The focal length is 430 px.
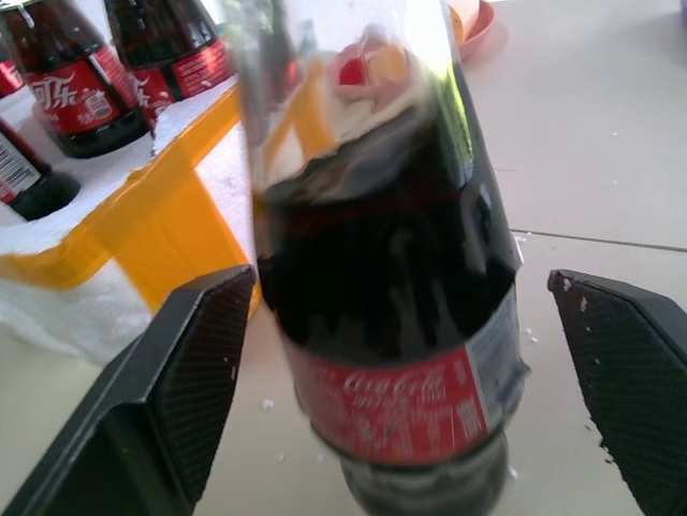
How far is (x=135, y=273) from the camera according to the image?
15.7 cm

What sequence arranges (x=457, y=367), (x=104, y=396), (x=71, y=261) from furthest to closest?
(x=71, y=261)
(x=457, y=367)
(x=104, y=396)

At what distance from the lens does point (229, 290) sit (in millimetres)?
82

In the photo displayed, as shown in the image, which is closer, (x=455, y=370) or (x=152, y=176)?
(x=455, y=370)

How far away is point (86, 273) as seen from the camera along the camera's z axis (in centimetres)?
14.2

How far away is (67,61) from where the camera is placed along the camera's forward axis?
0.223 meters

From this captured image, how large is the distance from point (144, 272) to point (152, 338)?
0.106 meters

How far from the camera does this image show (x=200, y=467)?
6.8 centimetres

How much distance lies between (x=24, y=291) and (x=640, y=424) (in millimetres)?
196

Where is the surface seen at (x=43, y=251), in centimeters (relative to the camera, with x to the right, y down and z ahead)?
(-9.5, -0.2, 13.5)

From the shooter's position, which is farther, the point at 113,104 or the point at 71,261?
the point at 113,104

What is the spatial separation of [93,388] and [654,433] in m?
0.084

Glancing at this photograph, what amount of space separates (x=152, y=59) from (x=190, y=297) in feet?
0.543

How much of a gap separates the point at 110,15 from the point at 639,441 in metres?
0.242

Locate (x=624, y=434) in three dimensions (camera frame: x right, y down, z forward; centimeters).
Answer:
(4.9, 3.0, 7.2)

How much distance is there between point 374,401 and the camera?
0.259 ft

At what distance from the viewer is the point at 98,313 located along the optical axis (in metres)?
0.158

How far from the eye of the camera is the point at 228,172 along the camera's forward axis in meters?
0.197

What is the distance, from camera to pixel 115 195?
0.481 ft

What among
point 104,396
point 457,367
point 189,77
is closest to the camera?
point 104,396

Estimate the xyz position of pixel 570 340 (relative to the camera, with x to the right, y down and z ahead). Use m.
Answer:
(0.049, 0.017, 0.089)

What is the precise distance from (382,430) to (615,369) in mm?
44
